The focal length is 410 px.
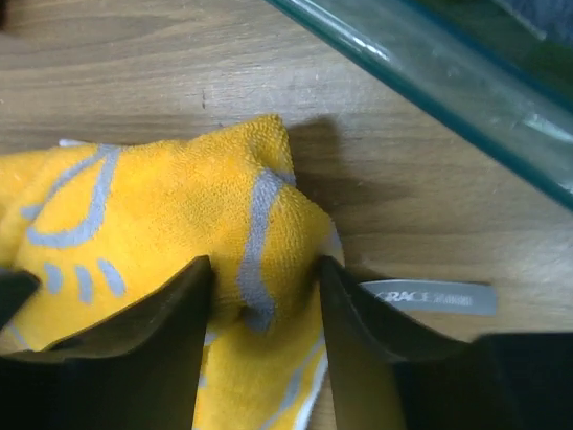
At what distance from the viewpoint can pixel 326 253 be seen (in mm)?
150

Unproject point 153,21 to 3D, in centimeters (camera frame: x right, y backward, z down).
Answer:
(-6.1, -18.5, -8.8)

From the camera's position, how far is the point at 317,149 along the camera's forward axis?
173 millimetres

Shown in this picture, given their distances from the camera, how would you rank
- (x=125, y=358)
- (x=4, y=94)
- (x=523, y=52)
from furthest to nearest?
(x=4, y=94), (x=523, y=52), (x=125, y=358)

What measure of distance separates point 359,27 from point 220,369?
0.427ft

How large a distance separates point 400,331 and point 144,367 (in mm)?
50

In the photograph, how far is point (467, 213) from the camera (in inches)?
6.22

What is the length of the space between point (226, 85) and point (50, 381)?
0.503 ft

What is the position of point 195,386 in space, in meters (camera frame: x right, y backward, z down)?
(-0.027, -0.120, 0.050)

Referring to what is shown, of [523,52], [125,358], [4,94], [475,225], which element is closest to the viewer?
[125,358]

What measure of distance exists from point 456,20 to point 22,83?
0.723ft

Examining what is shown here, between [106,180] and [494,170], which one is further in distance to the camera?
[106,180]

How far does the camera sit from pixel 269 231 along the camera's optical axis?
13.6cm

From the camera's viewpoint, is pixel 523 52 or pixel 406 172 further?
pixel 406 172

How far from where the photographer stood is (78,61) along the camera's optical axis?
0.205 metres

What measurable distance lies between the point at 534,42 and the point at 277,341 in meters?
0.134

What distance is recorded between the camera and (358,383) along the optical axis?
0.259 feet

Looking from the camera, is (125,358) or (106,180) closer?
(125,358)

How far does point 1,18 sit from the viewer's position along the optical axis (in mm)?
216

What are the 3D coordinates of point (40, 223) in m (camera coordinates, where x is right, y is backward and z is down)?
(-0.115, -0.188, 0.004)

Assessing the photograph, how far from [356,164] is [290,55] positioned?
5.2 cm

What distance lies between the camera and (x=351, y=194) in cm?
17.2

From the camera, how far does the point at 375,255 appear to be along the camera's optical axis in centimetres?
17.5
